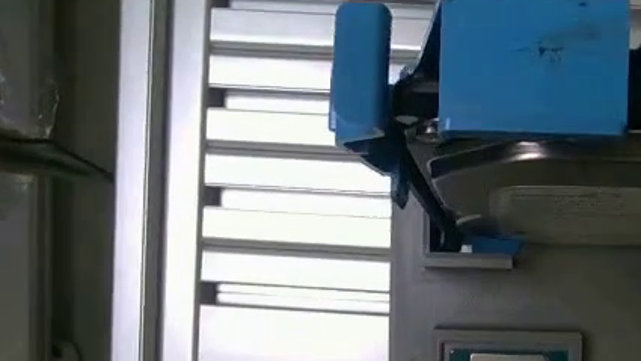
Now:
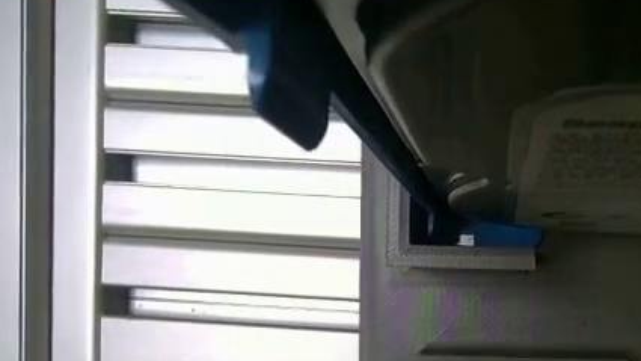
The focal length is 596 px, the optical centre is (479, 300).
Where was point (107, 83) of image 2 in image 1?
[208, 136]
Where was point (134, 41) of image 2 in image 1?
[225, 105]
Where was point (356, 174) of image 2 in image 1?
[387, 201]
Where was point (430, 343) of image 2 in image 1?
[441, 321]
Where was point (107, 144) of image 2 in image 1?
[207, 179]
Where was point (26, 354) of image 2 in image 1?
[144, 332]
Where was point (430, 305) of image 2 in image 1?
[440, 295]
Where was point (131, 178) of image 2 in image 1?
[223, 204]
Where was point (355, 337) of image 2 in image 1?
[386, 319]
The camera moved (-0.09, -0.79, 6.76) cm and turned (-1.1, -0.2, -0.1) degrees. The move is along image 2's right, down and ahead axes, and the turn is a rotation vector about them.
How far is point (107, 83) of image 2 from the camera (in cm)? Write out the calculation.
Same point in image 1: (208, 136)
Lens distortion: small
With the camera's turn undone = (208, 136) rotated by (1.1, 0.2, 0.1) degrees = (209, 123)
Disparity in x = 209 − 107 = 102 px
Pixels from centre = 209 − 479 = -270 px
Depth = (focal length × move right − pixels from centre × move ahead) ÷ disparity = (596 × (-0.09) − (-270) × 6.76) ÷ 102 = (-53.64 − (-1825.2)) ÷ 102 = 1771.56 ÷ 102 = 17.4 cm
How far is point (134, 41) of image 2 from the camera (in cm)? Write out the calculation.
Same point in image 1: (225, 105)
Lens distortion: small
With the camera's turn undone = (225, 105) rotated by (1.1, 0.2, 0.1) degrees = (226, 92)
Disparity in x = 226 − 134 = 92 px
Pixels from centre = 226 − 479 = -253 px
Depth = (focal length × move right − pixels from centre × move ahead) ÷ disparity = (596 × (-0.09) − (-253) × 6.76) ÷ 92 = (-53.64 − (-1710.28)) ÷ 92 = 1656.64 ÷ 92 = 18.0 cm
